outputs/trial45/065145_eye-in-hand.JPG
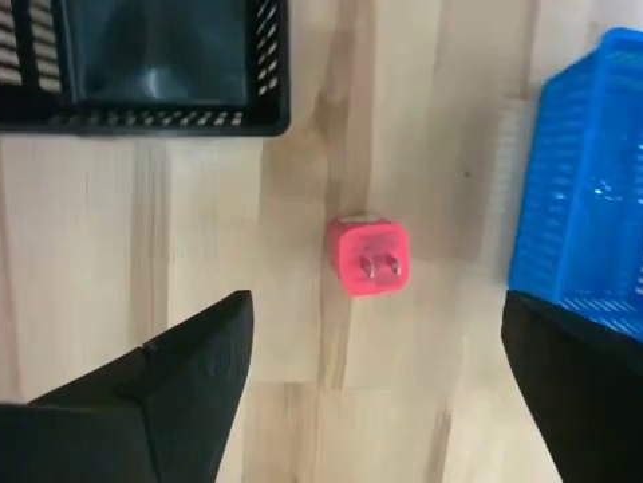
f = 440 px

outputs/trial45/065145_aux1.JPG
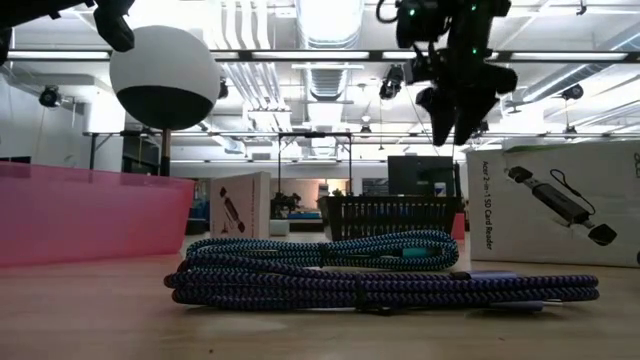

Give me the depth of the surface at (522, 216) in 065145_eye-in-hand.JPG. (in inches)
Its depth is about 10.0 inches.
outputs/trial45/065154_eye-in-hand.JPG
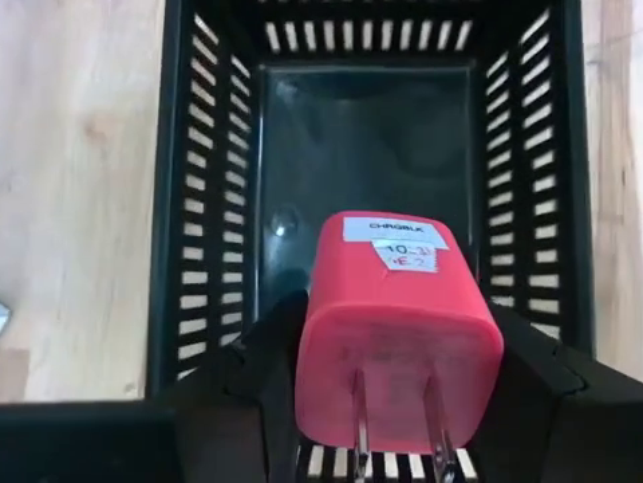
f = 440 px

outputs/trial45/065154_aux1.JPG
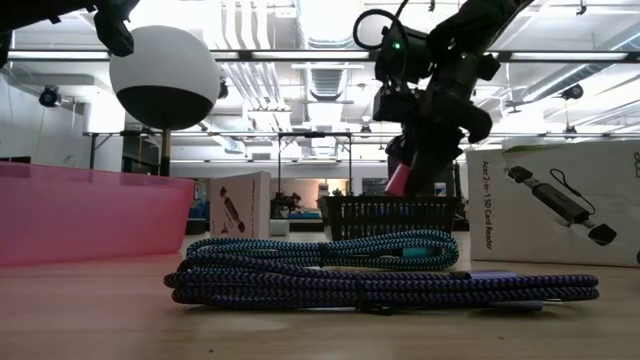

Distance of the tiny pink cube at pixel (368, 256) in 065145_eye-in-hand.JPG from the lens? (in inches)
The tiny pink cube at pixel (368, 256) in 065145_eye-in-hand.JPG sits about 8.2 inches away.
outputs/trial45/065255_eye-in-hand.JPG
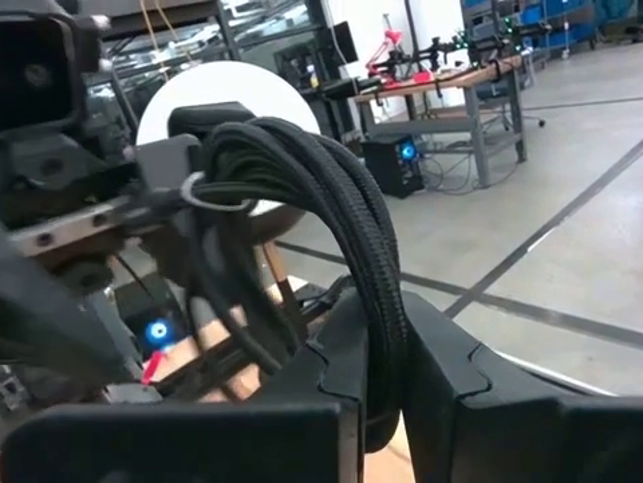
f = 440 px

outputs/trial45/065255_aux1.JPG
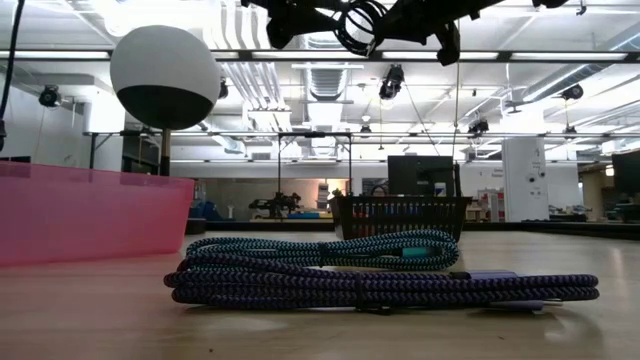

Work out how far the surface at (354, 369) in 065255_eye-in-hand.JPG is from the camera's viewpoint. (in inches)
Approximately 2.7 inches.
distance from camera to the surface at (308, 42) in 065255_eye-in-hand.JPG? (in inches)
About 193.0 inches from the camera.
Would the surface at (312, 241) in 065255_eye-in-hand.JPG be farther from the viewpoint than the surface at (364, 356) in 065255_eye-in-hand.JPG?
yes
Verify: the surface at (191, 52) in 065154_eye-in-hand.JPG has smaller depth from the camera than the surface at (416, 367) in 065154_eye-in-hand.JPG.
no
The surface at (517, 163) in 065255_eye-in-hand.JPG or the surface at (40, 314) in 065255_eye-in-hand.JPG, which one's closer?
The surface at (40, 314) in 065255_eye-in-hand.JPG, it seems.
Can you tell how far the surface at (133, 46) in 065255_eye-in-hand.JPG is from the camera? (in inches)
Estimated at 157.4 inches.
